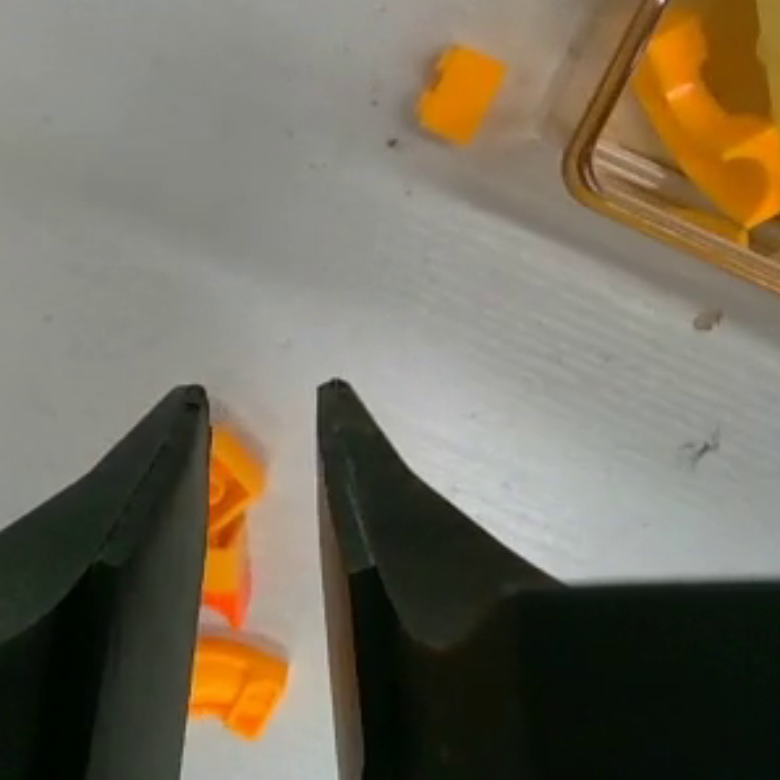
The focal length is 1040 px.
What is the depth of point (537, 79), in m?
0.196
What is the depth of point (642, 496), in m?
0.211
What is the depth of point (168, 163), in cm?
20.8
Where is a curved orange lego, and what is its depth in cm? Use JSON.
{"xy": [731, 158], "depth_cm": 16.9}
